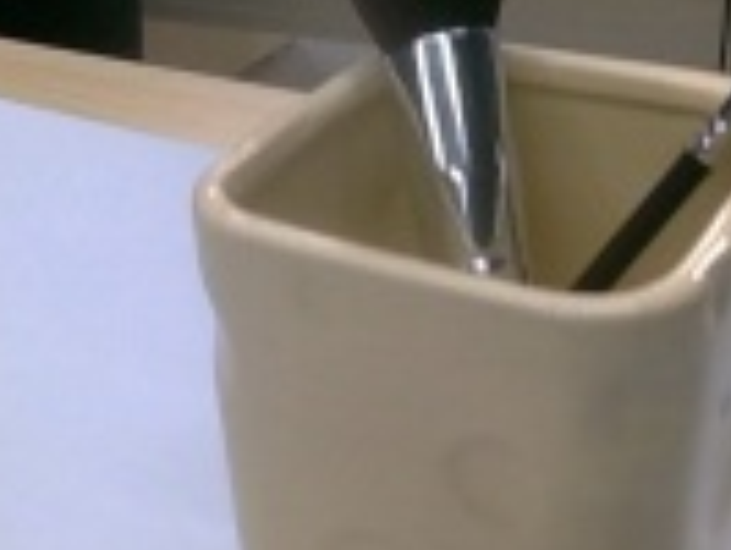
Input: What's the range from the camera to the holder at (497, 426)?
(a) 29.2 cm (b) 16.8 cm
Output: b
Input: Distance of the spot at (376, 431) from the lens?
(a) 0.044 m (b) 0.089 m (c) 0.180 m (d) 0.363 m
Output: c
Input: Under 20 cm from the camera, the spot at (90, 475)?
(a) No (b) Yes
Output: a
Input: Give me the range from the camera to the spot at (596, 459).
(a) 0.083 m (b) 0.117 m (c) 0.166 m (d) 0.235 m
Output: c
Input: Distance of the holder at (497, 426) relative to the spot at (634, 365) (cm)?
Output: 2.1 cm
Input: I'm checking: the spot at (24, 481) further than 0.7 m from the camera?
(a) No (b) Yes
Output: a
